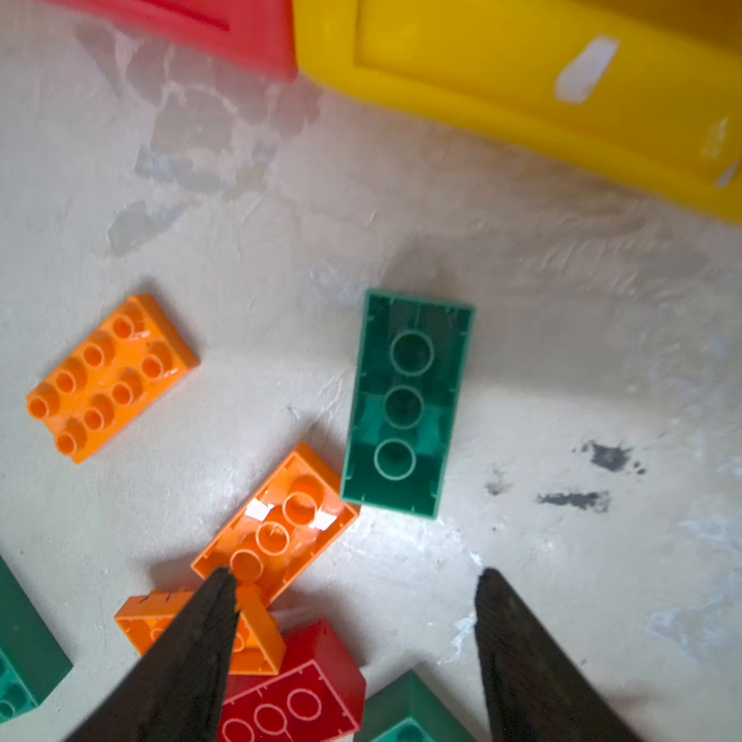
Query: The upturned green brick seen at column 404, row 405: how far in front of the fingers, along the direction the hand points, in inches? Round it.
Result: Approx. 2in
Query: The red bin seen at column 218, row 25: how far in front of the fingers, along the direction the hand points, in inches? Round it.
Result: Approx. 3in
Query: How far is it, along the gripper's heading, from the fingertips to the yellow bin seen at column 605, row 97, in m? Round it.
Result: Approx. 0.04m
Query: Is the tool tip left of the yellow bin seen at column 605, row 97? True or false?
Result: True
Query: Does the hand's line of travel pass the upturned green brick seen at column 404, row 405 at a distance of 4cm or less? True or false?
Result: True
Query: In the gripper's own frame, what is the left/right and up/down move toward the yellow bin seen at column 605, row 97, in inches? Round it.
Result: Right: 2in, then up: 4in
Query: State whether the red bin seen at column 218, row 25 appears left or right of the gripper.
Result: Left
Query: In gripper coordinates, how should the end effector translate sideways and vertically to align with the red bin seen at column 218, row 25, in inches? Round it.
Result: Left: 1in, then up: 4in
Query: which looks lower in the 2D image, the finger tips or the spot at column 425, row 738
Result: The spot at column 425, row 738
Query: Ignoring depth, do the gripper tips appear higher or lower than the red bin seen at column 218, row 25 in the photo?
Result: Lower
